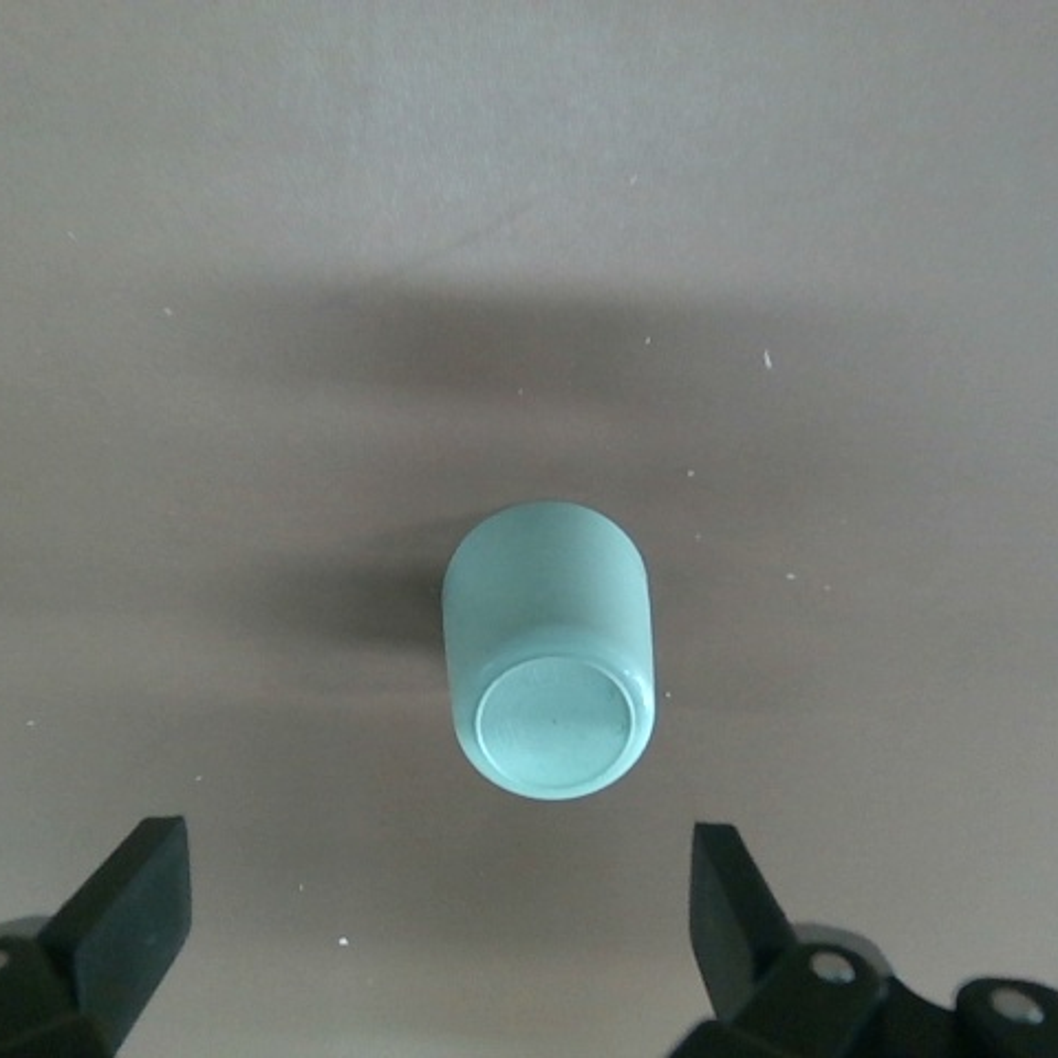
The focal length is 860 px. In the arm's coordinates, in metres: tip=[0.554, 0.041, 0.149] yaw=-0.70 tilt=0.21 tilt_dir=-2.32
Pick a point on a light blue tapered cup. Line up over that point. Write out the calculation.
Light blue tapered cup: at (547, 611)
Spot straight below the gripper: (467, 655)
Error right in the image ≈ 0.023 m
Error up in the image ≈ 0.010 m
Image right, in the arm's axes = (cos(yaw), sin(yaw)) = (cos(-0.70), sin(-0.70)) = (0.765, -0.644)
Image up, in the arm's axes = (-sin(yaw), cos(yaw)) = (0.644, 0.765)
Move = error right × image right + error up × image up = 0.023 × (0.765, -0.644) + 0.010 × (0.644, 0.765) = (0.024, -0.007) m
Target = tip + move = (0.554, 0.041) + (0.024, -0.007) = (0.578, 0.034) m
Length of the move = √(0.024² + (-0.007)²) = 0.025 m
Lined up before moving (within 0.02 m)? 0.025 ≥ 0.02, so no
